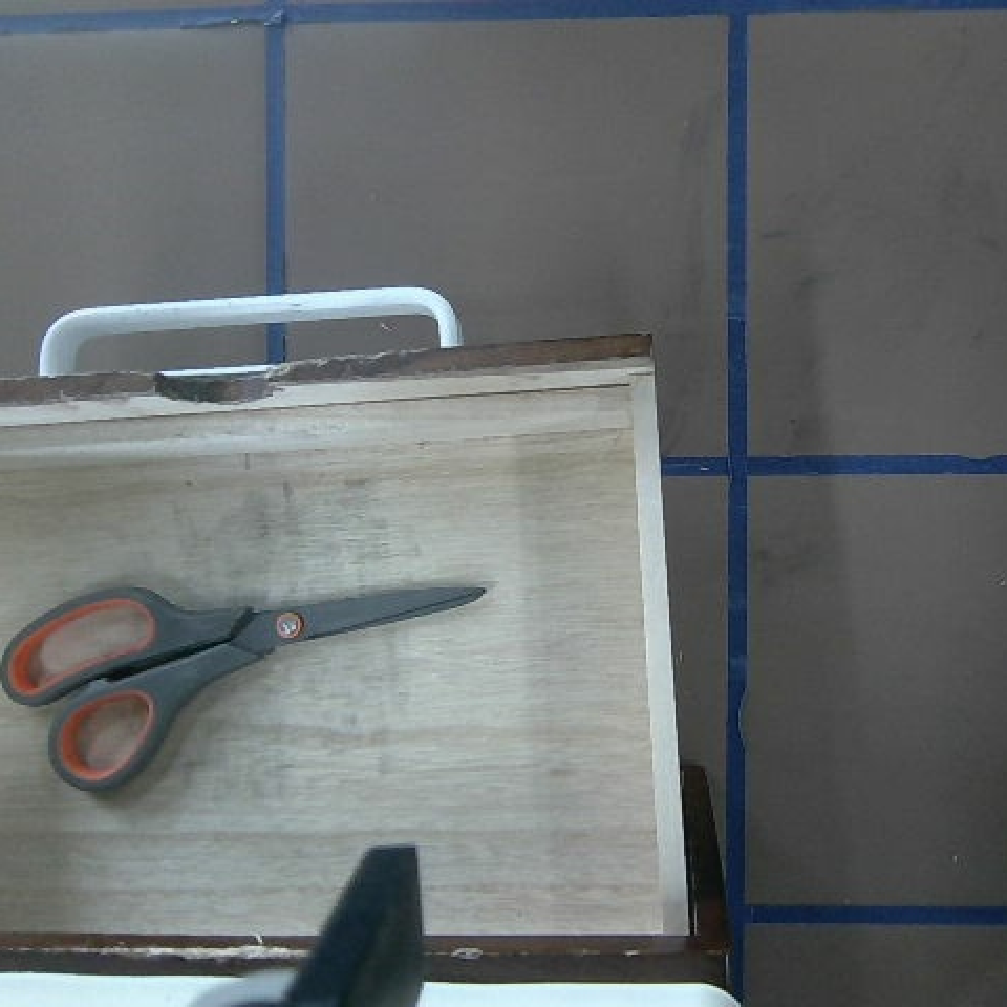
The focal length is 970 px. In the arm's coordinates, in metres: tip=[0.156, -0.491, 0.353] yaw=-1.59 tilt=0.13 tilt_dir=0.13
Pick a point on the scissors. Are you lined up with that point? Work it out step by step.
Scissors: pixel (122, 651)
Going straight down, the gripper lands at: (682, 636)
Error right in the image ≈ -0.228 m
Error up in the image ≈ 0.011 m
Image right, in the arm's axes = (cos(yaw), sin(yaw)) = (cos(-1.59), sin(-1.59)) = (-0.019, -1.000)
Image up, in the arm's axes = (-sin(yaw), cos(yaw)) = (1.000, -0.019)
Move = error right · image right + error up · image up = -0.228 · (-0.019, -1.000) + 0.011 · (1.000, -0.019) = (0.015, 0.228) m
New position = tip + move = (0.156, -0.491) + (0.015, 0.228) = (0.171, -0.263) m
Length of the move = √(0.015² + 0.228²) = 0.228 m
Lined up (within 0.02 m)? 0.228 ≥ 0.02, so no
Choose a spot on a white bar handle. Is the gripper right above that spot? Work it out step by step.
White bar handle: pixel (91, 324)
Going straight down, the gripper lands at: (682, 636)
Error right in the image ≈ -0.231 m
Error up in the image ≈ 0.141 m
Image right, in the arm's axes = (cos(yaw), sin(yaw)) = (cos(-1.59), sin(-1.59)) = (-0.019, -1.000)
Image up, in the arm's axes = (-sin(yaw), cos(yaw)) = (1.000, -0.019)
Move = error right · image right + error up · image up = -0.231 · (-0.019, -1.000) + 0.141 · (1.000, -0.019) = (0.145, 0.228) m
New position = tip + move = (0.156, -0.491) + (0.145, 0.228) = (0.301, -0.263) m
Length of the move = √(0.145² + 0.228²) = 0.270 m
Lined up (within 0.02 m)? 0.270 ≥ 0.02, so no
